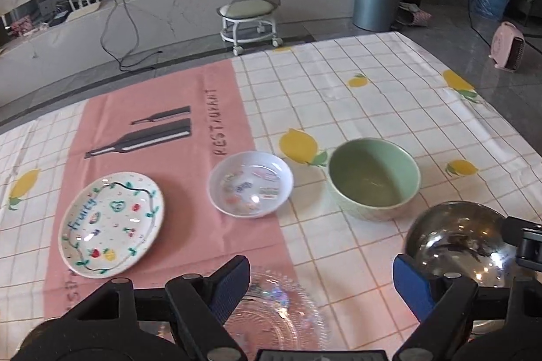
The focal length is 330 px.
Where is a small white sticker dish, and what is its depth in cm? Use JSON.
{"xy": [251, 184], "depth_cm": 38.1}
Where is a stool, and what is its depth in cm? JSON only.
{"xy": [249, 18], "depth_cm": 134.9}
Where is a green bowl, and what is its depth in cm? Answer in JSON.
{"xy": [373, 184], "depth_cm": 38.0}
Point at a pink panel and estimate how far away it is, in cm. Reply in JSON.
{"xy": [153, 135], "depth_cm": 43.4}
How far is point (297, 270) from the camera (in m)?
0.317
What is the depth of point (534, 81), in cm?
148.5
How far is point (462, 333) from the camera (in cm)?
7.2
